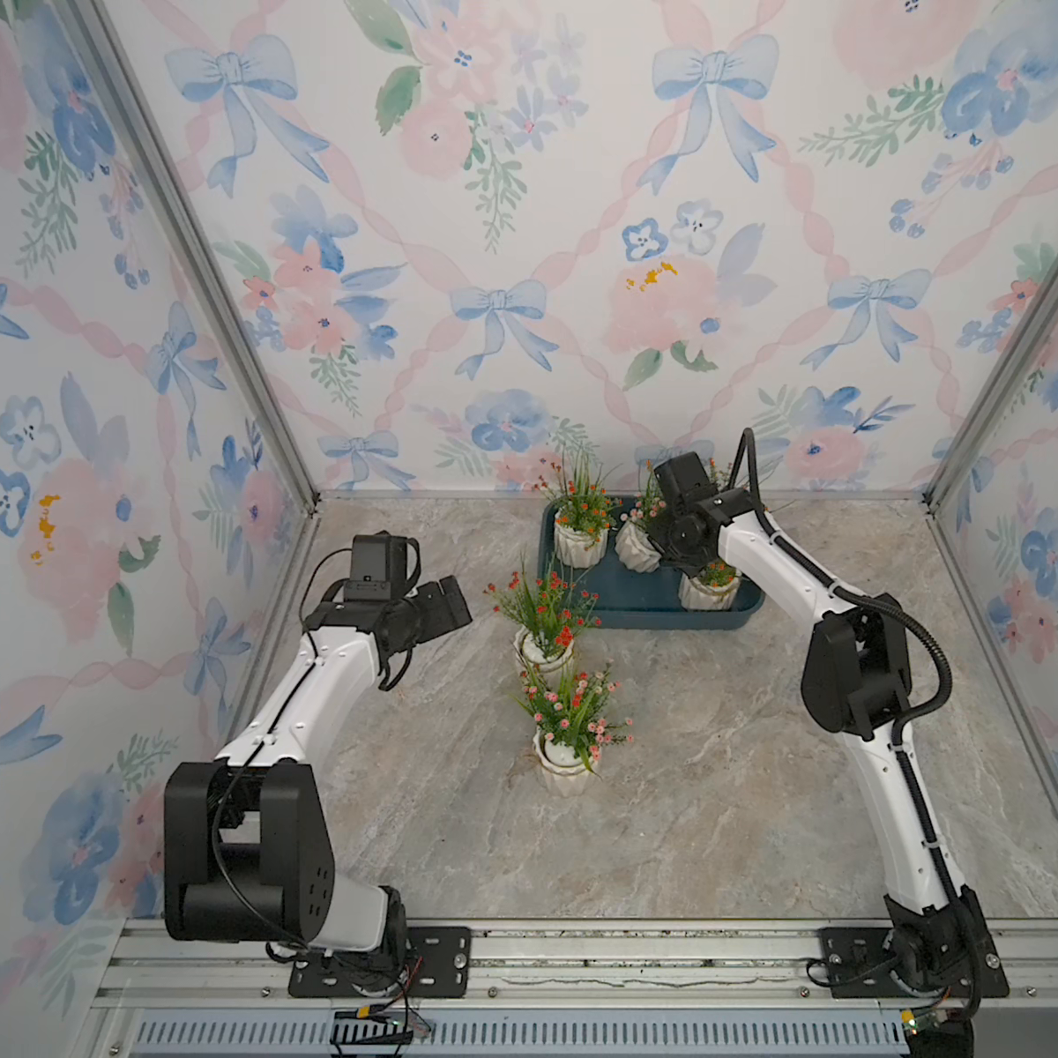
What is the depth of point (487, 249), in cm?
92.4
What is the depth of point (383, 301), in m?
0.98
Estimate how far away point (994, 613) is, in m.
1.12
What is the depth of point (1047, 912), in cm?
79.8
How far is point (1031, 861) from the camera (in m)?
0.83
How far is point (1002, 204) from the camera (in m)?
0.87
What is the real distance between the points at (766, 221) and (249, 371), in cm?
79.7
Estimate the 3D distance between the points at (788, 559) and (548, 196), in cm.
57.2
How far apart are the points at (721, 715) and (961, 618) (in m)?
0.45
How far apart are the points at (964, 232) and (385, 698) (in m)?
1.04
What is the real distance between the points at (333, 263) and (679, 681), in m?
0.79
